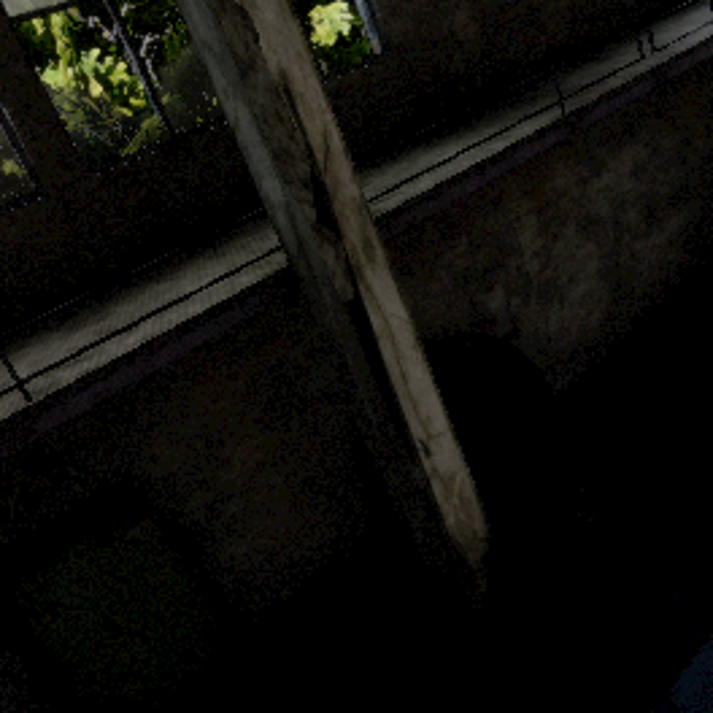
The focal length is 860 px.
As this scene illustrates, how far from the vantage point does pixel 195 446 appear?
8.49 meters

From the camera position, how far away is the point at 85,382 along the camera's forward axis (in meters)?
5.32

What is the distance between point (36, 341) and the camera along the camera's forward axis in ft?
22.8

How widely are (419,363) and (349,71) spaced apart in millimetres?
4515

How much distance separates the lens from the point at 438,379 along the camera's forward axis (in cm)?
911

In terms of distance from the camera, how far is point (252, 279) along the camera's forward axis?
6099 mm

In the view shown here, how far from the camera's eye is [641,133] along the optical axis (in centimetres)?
1238

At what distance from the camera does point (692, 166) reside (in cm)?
1319

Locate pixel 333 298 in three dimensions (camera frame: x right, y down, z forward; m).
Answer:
(-0.13, -0.37, 5.86)

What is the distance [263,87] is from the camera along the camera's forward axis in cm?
543

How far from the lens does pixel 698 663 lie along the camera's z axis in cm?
442

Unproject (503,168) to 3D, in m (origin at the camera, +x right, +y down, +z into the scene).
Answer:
(1.30, -1.59, 7.44)

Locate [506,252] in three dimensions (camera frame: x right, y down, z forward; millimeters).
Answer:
(1933, -1286, 10863)
